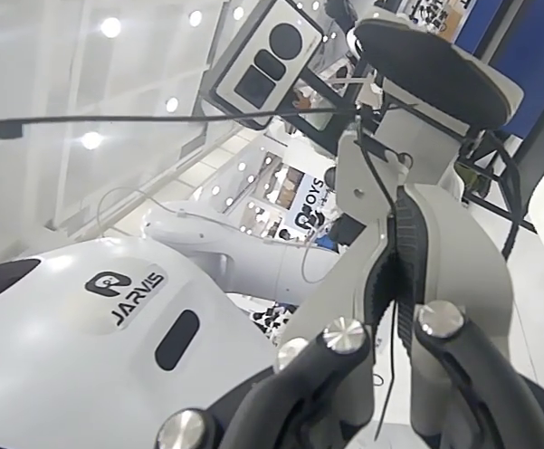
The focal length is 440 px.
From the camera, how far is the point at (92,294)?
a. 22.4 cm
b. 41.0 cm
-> b
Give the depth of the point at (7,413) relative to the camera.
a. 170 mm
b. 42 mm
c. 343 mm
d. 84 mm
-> c
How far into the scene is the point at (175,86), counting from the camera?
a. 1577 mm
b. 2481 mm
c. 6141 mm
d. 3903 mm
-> c
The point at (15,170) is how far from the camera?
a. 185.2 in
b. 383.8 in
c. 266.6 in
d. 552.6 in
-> a
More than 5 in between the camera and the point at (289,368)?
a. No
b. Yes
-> a
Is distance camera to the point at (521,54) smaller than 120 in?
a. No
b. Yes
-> b
